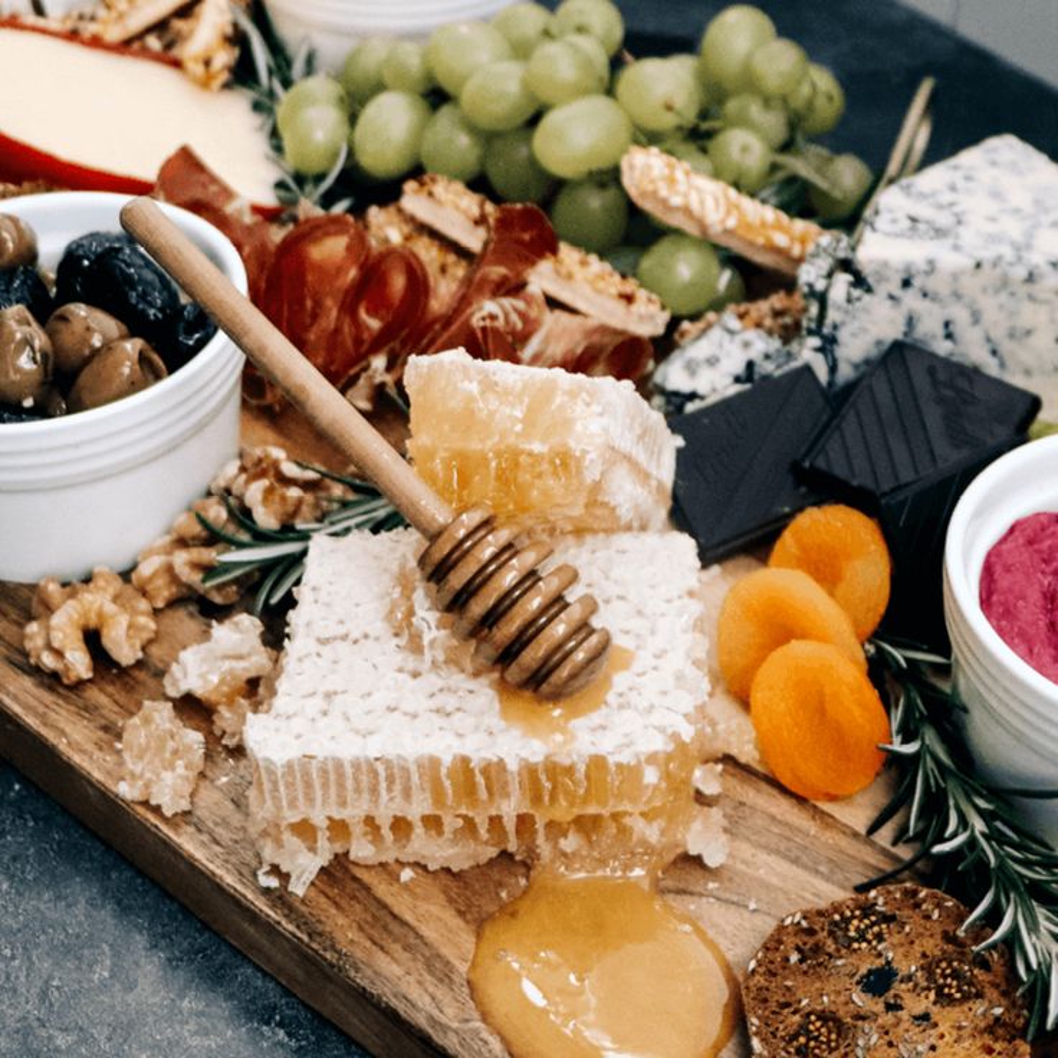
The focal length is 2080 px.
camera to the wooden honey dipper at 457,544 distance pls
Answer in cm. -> 44.2 cm
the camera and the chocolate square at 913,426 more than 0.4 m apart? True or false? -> True
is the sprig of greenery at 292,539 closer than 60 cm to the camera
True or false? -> True
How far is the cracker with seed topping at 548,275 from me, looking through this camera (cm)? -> 56.8 cm
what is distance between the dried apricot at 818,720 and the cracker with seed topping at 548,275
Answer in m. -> 0.163 m
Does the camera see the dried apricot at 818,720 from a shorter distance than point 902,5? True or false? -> True
